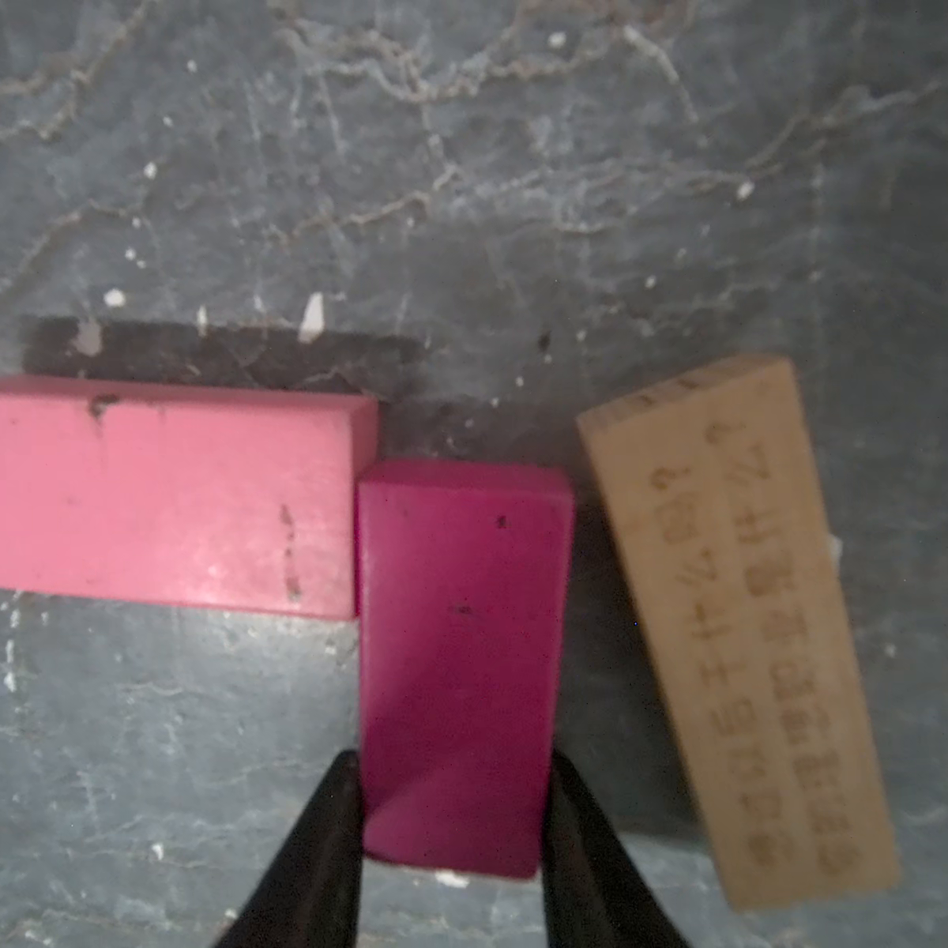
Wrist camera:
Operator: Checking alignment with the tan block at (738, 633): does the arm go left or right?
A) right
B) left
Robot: A)
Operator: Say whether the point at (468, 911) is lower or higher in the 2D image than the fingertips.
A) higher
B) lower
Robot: B)
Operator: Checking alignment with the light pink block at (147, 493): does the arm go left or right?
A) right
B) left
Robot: B)
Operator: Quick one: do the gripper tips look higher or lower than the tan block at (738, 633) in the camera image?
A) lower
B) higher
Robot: A)
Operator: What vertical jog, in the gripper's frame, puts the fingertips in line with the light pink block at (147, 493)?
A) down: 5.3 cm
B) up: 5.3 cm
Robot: B)
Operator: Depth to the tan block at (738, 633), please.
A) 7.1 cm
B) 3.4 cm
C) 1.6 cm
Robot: A)
